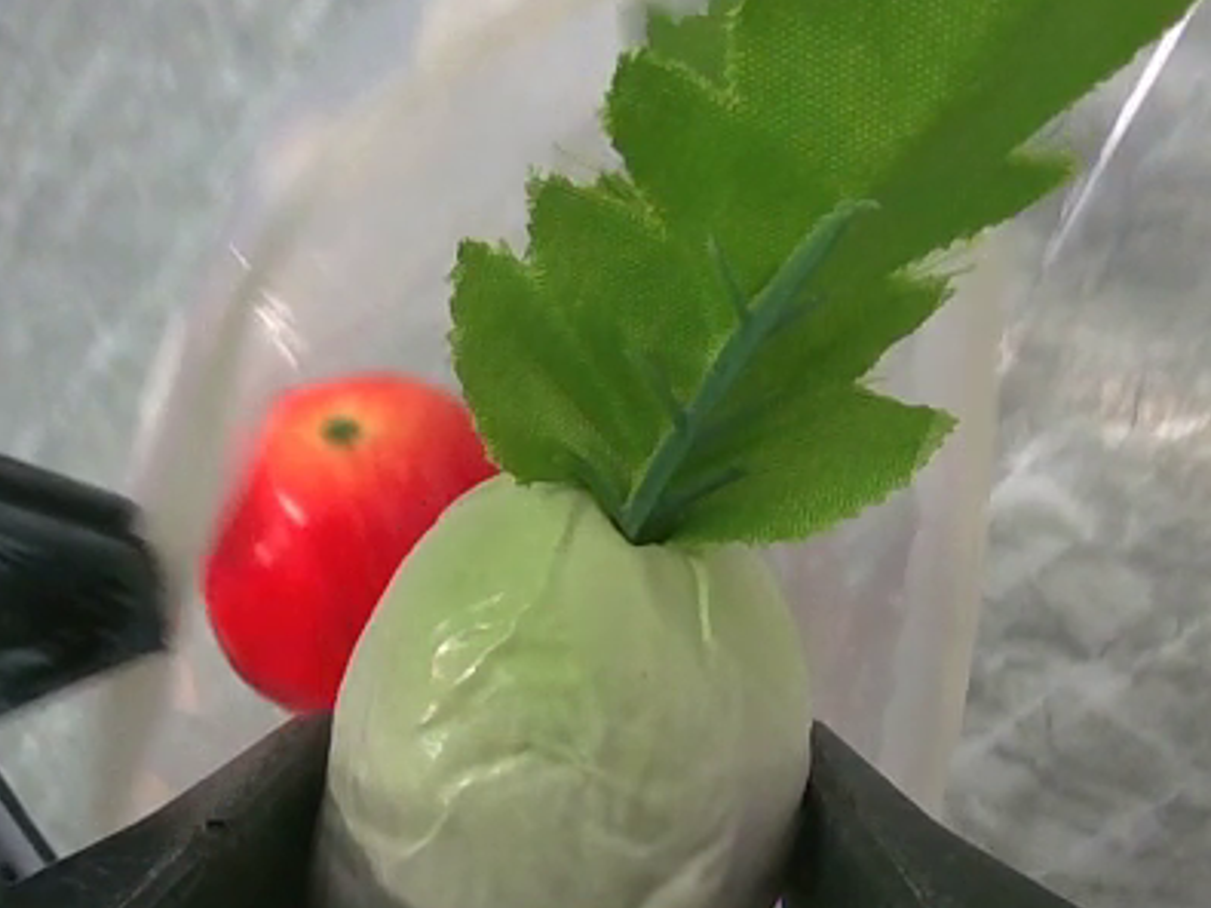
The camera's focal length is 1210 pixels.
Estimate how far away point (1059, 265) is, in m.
0.25
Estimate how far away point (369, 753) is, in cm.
11.3
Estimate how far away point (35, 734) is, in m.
0.48
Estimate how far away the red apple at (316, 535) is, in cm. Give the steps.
True size: about 7.3 cm
Edge pixels: (230, 660), (422, 383)
Size in pixels = sqrt((422 - 230)^2 + (660 - 383)^2) = 337 px
Distance = focal length * true size / size in pixels = 1210 * 7.3 / 337 = 26.2 cm
